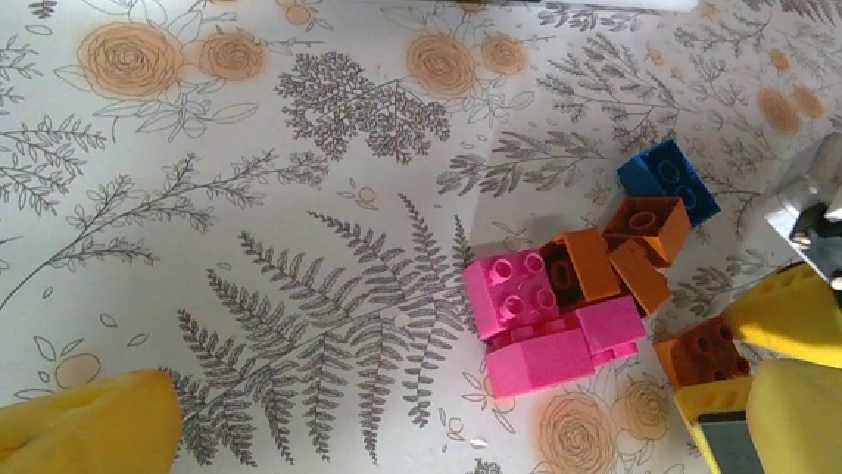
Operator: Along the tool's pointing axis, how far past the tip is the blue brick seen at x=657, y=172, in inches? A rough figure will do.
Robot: About 8 inches along the axis.
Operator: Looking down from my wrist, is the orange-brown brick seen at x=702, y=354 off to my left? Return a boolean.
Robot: false
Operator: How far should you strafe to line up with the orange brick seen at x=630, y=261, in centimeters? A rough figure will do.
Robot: Roughly 8 centimeters right for the orange brick seen at x=630, y=261.
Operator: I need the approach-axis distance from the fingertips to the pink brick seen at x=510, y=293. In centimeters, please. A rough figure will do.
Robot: Close to 13 centimeters.
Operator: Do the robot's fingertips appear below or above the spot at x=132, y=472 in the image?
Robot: In the image, the robot's fingertips are above the spot at x=132, y=472.
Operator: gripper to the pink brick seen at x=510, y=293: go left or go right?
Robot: Should be right.
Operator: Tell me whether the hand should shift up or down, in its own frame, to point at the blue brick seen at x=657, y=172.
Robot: To aim directly at the blue brick seen at x=657, y=172, the end effector must shift, in its own frame, down.
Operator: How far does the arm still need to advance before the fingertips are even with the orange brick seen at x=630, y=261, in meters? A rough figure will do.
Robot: The orange brick seen at x=630, y=261 is 0.15 meters ahead.
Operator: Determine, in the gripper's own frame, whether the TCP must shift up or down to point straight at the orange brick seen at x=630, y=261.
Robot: To aim directly at the orange brick seen at x=630, y=261, the end effector must shift, in its own frame, down.
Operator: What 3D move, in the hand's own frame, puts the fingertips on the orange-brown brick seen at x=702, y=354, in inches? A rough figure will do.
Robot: Measured from the fingertips in the tool frame, the orange-brown brick seen at x=702, y=354 lies 5 inches right, 5 inches down and 5 inches forward.
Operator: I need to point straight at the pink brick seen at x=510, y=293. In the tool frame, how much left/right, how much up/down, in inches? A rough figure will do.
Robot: Aligning the claw with the pink brick seen at x=510, y=293 in the gripper's frame takes 1 inch right and 3 inches down.
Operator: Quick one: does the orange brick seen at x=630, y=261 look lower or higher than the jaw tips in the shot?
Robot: In the shot, the orange brick seen at x=630, y=261 appears higher than the jaw tips.
